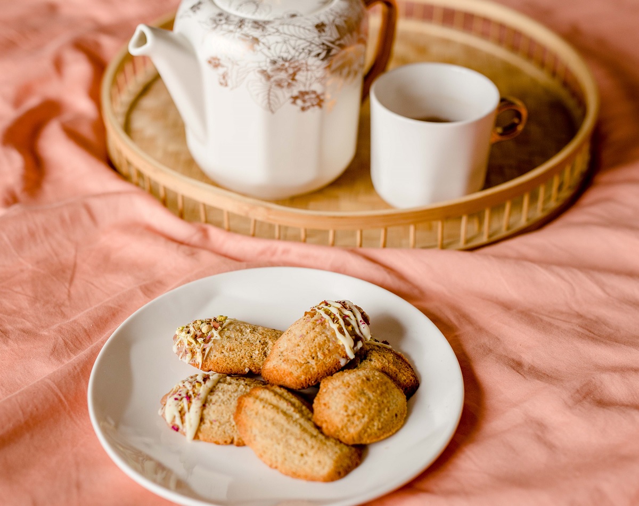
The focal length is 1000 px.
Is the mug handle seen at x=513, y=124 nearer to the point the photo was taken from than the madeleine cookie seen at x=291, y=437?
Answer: no
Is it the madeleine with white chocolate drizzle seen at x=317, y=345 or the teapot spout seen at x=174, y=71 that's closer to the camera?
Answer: madeleine with white chocolate drizzle
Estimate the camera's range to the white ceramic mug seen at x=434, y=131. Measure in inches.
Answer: 24.7
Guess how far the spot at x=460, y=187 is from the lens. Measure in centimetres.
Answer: 66.6
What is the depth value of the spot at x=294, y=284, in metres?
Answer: 0.604
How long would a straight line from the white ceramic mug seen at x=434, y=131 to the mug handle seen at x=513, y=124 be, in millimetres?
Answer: 90
